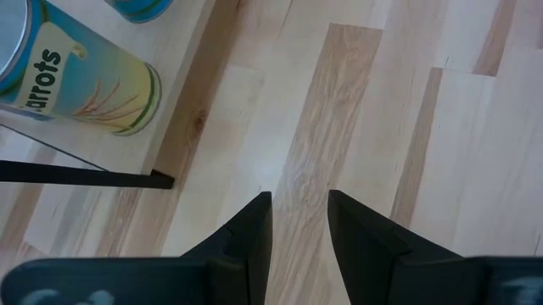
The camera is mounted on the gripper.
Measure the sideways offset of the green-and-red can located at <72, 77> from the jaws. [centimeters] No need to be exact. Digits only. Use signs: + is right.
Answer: -13
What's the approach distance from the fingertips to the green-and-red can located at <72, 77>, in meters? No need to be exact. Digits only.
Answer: 0.07
